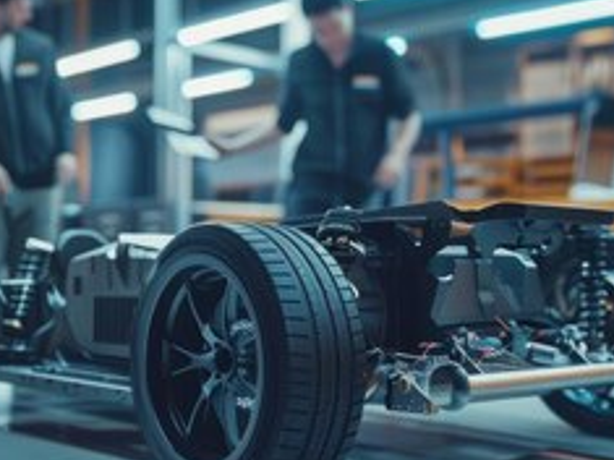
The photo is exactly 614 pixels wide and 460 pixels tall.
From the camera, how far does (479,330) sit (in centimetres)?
247

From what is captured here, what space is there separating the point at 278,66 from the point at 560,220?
6.79m

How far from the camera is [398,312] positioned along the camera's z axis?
245 cm

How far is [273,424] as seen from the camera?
6.32 feet

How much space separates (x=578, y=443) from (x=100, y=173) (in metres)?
13.3

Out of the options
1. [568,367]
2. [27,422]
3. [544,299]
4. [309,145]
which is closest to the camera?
[568,367]

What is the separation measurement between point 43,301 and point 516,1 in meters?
9.68

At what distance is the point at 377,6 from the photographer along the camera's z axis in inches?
515

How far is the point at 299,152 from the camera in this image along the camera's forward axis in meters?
3.91

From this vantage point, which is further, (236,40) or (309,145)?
(236,40)

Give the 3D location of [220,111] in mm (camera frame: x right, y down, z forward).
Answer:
(-1563, -2138, 16892)

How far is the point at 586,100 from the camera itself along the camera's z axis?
21.6 feet

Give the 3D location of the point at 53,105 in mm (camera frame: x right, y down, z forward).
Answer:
(-1119, -546, 4110)

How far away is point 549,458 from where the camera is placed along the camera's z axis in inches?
105

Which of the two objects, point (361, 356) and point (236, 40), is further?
point (236, 40)

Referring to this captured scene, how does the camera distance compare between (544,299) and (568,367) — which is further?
(544,299)

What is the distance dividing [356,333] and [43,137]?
97.1 inches

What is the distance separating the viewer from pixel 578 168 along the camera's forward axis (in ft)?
21.6

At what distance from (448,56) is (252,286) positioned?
12.0m

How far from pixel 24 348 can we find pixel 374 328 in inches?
59.9

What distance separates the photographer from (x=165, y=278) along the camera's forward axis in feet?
7.49

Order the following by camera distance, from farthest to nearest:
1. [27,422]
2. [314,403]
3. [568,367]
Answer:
[27,422], [568,367], [314,403]

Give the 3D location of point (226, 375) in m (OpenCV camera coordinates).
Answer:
(-0.19, 0.34, 2.19)
